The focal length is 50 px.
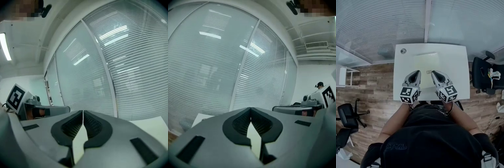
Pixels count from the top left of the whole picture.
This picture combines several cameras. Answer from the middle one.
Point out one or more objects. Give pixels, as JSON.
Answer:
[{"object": "blinded glass partition", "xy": [209, 65]}]

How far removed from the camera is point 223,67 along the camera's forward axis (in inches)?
16.20

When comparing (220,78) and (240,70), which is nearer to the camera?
(220,78)

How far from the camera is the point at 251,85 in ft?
1.968

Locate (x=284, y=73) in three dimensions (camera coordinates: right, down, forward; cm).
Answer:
(72.6, -23.8, 99.6)

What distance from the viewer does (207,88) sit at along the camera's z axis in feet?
1.171

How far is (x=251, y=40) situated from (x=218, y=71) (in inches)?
21.30

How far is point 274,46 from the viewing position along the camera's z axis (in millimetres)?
757

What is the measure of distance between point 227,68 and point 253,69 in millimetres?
305

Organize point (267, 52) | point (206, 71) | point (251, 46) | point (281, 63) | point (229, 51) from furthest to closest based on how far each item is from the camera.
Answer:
1. point (281, 63)
2. point (267, 52)
3. point (251, 46)
4. point (229, 51)
5. point (206, 71)

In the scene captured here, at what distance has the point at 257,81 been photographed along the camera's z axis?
64.6 centimetres

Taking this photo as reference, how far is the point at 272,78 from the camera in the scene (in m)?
0.794

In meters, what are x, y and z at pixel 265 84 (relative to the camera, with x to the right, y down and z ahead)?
(0.191, 0.012, 0.717)

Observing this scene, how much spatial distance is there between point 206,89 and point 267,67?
2.580ft

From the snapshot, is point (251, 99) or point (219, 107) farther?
point (251, 99)

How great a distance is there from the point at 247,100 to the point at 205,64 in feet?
1.957

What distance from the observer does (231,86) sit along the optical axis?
47.5cm

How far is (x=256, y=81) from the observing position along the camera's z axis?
2.075 ft
